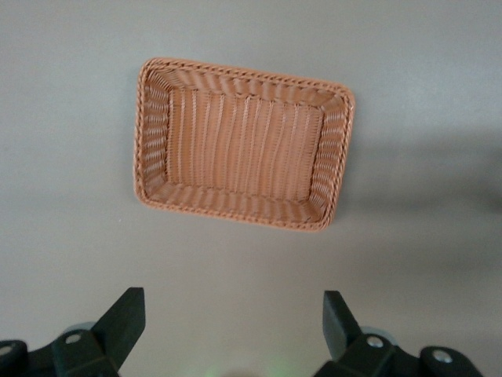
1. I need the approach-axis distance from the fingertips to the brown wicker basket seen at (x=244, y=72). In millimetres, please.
~322 millimetres
